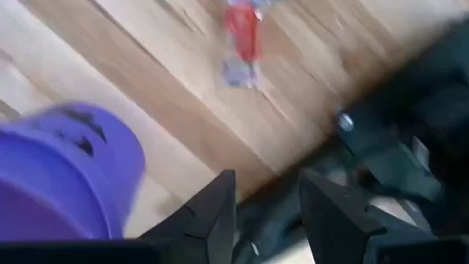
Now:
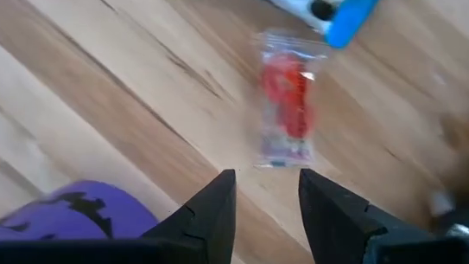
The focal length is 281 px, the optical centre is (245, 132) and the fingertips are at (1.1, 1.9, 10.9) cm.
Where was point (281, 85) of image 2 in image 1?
[239, 22]
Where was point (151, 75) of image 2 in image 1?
[135, 10]
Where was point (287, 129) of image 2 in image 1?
[242, 56]
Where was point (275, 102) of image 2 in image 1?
[235, 35]
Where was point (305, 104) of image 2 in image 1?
[255, 38]
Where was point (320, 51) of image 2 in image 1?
out of view
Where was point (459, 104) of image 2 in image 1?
[350, 42]
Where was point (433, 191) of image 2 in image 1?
[335, 104]
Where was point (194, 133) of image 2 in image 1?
[169, 58]
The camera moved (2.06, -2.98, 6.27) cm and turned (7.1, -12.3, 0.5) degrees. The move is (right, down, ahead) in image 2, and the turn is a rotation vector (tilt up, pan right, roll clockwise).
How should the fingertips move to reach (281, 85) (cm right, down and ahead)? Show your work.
Match in image 1: (239, 22)
Lens distortion: small
With the camera's turn undone = (239, 22) rotated by (-7.1, 12.3, -0.5) degrees = (298, 59)
Disparity in y = 59 − 85 = -26 px
Pixels from centre = 59 − 132 = -73 px
Depth = (focal length × move down − pixels from centre × move ahead) / disparity = (281 × (-2.98) − (-73) × 6.27) / (-26) = (-837.38 − (-457.71)) / (-26) = -379.67 / (-26) = 14.6 cm
Right of the camera = (x − centre x) × depth / focal length = (281 − 245) × 14.6 / 281 = 1.9 cm
Down from the camera = (y − centre y) × depth / focal length = (85 − 132) × 14.6 / 281 = -2.4 cm
From the fingertips = (right, down, depth) − fingertips = (1.9, -2.4, 14.6) − (1.1, 1.9, 10.9) = (0.8, -4.3, 3.7) cm
If I closed now, would that point be between the fingertips? no
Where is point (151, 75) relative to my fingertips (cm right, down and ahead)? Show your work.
Match in image 1: (135, 10)
Lens distortion: small
With the camera's turn undone = (135, 10) rotated by (-7.1, 12.3, -0.5) degrees = (202, 56)
Disparity in x = 202 − 151 = 51 px
Pixels from centre = 202 − 245 = -43 px
Depth = (focal length × move right − pixels from centre × move ahead) / disparity = (281 × 2.06 − (-43) × 6.27) / 51 = (578.86 − (-269.61)) / 51 = 848.47 / 51 = 16.6 cm
Right of the camera = (x − centre x) × depth / focal length = (151 − 245) × 16.6 / 281 = -5.6 cm
Down from the camera = (y − centre y) × depth / focal length = (75 − 132) × 16.6 / 281 = -3.4 cm
From the fingertips = (right, down, depth) − fingertips = (-5.6, -3.4, 16.6) − (1.1, 1.9, 10.9) = (-6.7, -5.3, 5.7) cm
If I closed now, would that point be between the fingertips? no
